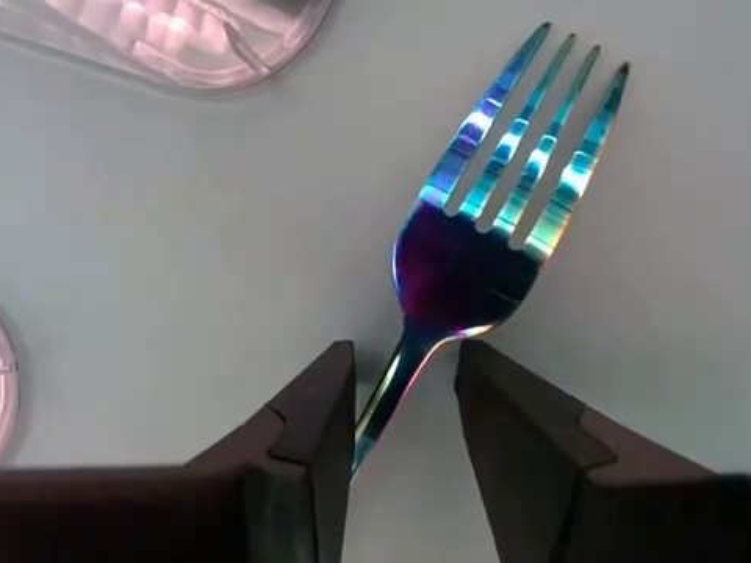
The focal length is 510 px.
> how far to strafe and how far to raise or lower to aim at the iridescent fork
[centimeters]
0.8 to the right / 2.2 up
